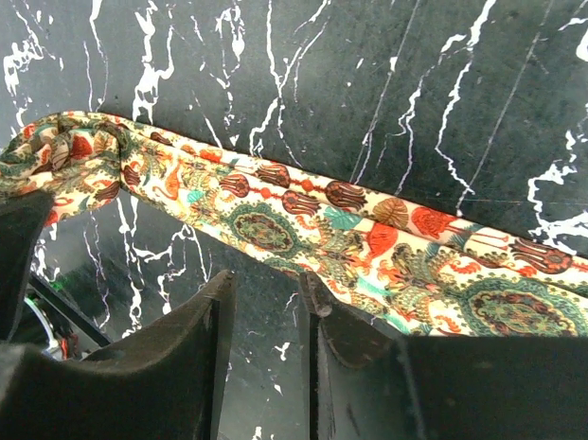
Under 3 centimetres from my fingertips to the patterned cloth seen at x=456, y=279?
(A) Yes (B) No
B
